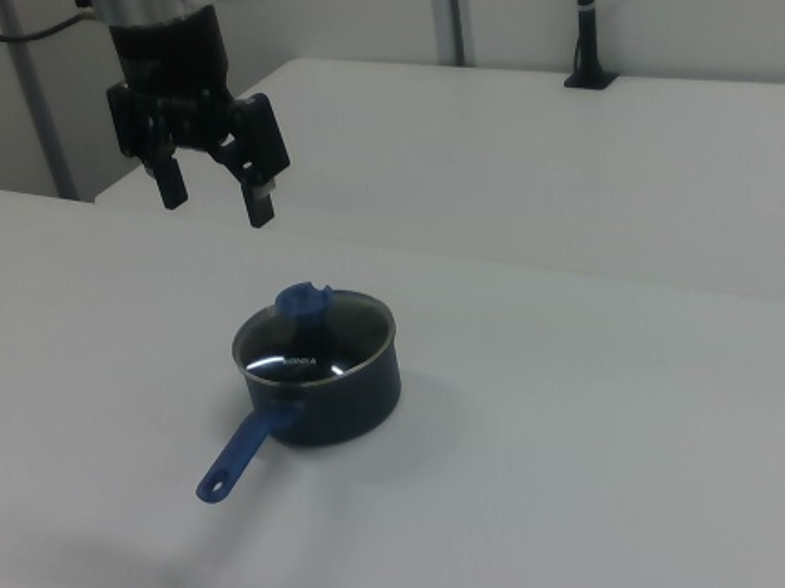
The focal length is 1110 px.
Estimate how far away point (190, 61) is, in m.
0.776
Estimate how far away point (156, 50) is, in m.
0.765
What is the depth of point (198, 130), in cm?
80.9
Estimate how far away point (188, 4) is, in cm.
75.4
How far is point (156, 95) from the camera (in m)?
0.785
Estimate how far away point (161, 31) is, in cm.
77.0
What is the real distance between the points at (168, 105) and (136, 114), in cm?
5.0
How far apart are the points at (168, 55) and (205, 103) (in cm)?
4.6
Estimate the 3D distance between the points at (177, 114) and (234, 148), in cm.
5.0
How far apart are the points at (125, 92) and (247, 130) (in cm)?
12.5
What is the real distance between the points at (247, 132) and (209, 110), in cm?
3.6
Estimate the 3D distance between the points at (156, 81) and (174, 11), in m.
0.054
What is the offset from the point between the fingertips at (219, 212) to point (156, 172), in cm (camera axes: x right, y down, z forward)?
-5.0, -3.1, -0.4
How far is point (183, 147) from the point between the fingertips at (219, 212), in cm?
6.4
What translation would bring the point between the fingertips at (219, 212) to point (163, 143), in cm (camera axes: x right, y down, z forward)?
-3.8, -5.0, -3.0
